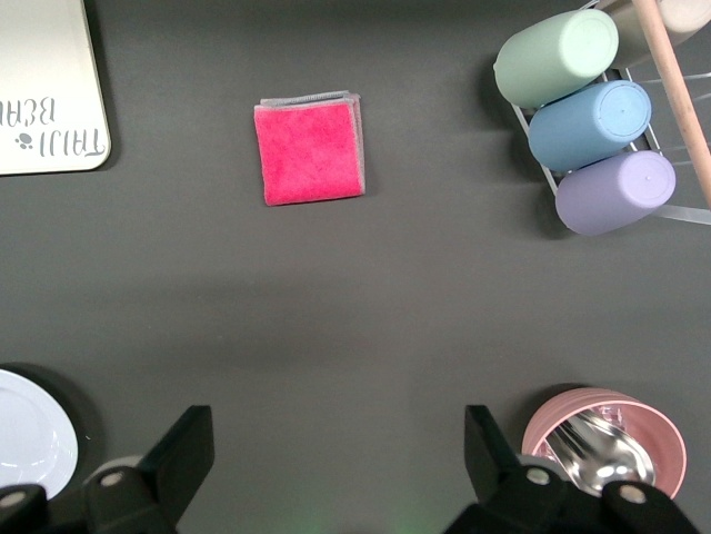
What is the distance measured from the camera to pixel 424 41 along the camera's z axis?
19.40 inches

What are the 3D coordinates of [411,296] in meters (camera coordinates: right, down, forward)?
(0.069, 0.037, 0.565)

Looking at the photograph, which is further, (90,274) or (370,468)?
(370,468)

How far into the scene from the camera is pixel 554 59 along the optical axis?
1.235 ft

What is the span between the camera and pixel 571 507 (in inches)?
3.89

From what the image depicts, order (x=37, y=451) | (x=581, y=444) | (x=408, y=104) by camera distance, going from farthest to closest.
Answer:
(x=37, y=451), (x=581, y=444), (x=408, y=104)

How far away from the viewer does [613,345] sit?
1.898 ft

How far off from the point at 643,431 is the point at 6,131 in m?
0.879

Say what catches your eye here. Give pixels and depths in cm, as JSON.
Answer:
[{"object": "pink bowl", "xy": [649, 428], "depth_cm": 53.9}]

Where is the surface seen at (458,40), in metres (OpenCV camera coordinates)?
(0.115, -0.263, 0.492)

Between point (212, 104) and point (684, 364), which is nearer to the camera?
point (212, 104)

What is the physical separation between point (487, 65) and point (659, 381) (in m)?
0.484

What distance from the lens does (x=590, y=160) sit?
417 millimetres

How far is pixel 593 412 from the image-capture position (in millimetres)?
554

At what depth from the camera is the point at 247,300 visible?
0.569m

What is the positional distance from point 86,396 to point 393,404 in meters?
0.438

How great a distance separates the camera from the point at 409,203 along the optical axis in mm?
536

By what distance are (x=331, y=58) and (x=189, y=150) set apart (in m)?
0.204
